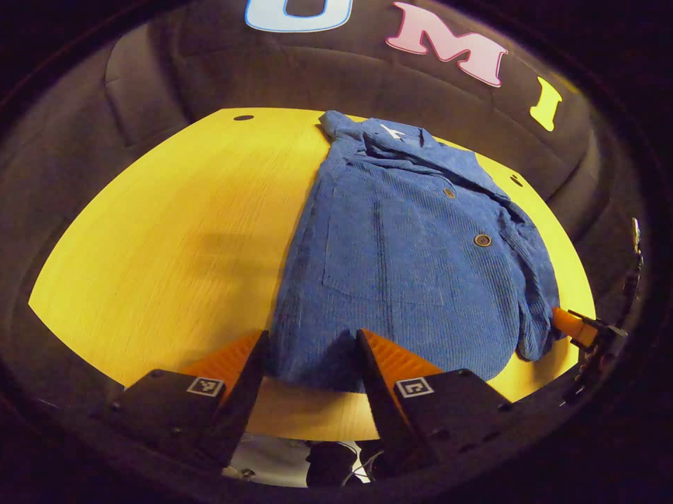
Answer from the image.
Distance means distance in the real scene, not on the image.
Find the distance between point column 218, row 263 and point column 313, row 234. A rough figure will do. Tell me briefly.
Best guess: 95 mm.
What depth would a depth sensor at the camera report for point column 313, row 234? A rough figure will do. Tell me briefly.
About 210 mm from the camera.
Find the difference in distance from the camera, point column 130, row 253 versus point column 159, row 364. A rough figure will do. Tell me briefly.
Looks like 54 mm.
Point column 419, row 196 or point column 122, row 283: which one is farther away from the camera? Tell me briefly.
I'd go with point column 419, row 196.
